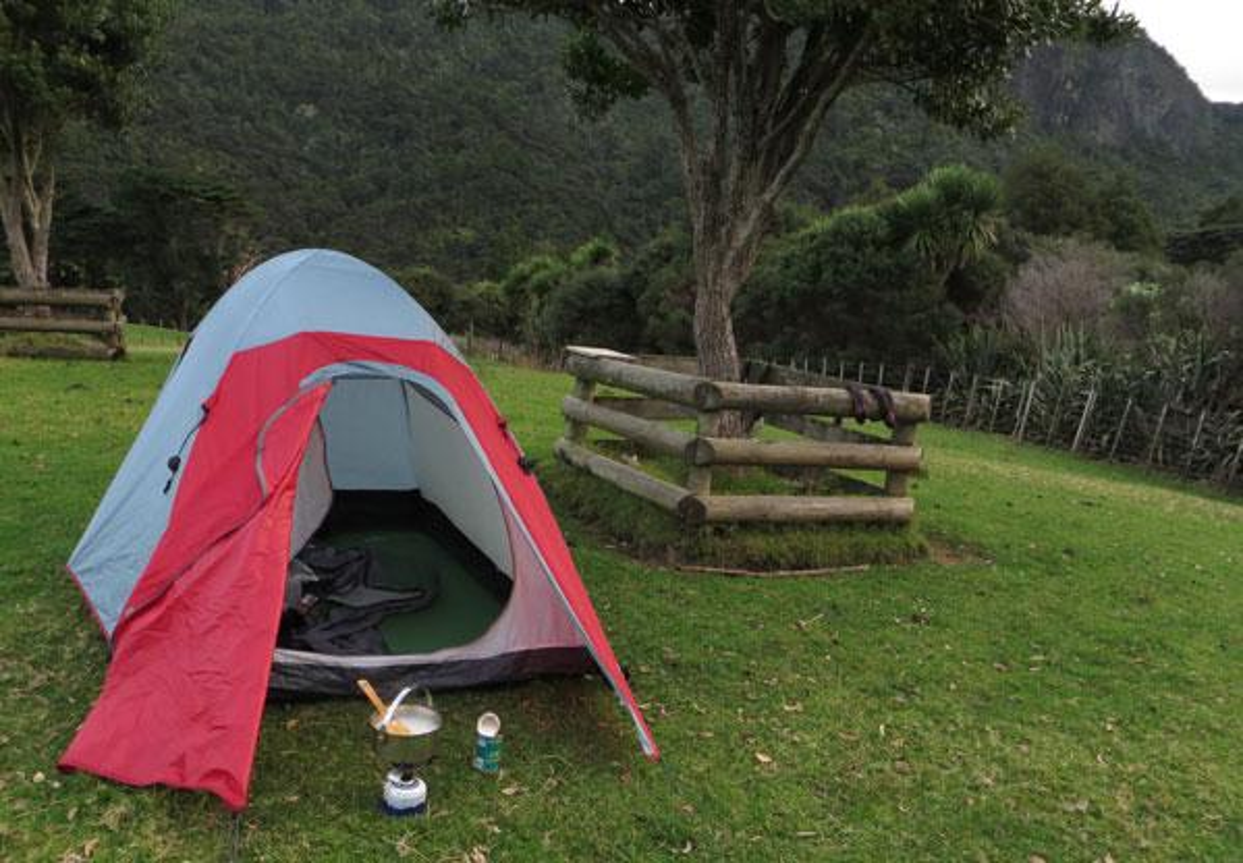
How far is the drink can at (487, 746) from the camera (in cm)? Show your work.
Edges: (490, 711), (486, 773)
Actual span ≈ 23.7 cm
Apparent span = √((490 − 486)² + (773 − 711)²) = 62 px
Focal length ≈ 910 px
Depth = focal length × actual span / apparent span = 910 × 23.7 / 62 = 347.9 cm
